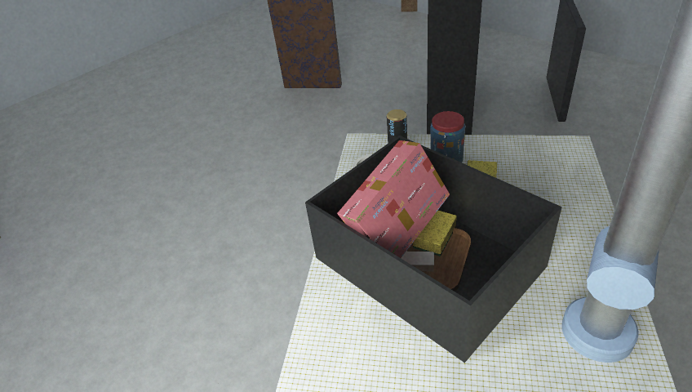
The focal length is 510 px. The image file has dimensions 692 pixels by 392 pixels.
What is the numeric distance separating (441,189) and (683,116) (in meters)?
0.517

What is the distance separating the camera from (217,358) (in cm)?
185.4

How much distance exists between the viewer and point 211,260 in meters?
2.229

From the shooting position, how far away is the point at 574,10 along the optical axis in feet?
8.460

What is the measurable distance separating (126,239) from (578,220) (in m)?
1.991

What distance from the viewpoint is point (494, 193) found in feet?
3.471

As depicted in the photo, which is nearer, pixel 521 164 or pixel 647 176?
pixel 647 176

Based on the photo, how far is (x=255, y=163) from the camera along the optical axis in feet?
9.008

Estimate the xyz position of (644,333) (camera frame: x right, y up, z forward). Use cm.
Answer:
(54.8, -25.3, 93.3)

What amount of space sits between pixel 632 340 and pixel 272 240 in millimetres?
1633

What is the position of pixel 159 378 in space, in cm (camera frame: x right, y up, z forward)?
(-66.7, -65.3, 181.6)

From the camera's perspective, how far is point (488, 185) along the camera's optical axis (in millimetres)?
1060

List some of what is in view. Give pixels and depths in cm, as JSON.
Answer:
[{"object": "box", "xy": [397, 198], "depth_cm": 99.7}, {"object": "sponge", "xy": [436, 233], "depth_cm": 111.4}, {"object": "jar", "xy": [448, 135], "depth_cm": 127.4}]

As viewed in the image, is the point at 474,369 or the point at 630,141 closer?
the point at 474,369

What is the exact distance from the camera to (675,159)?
63.8cm

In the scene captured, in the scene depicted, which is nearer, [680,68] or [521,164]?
[680,68]

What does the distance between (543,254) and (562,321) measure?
5.20 inches

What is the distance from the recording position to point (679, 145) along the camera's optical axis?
62.4 cm
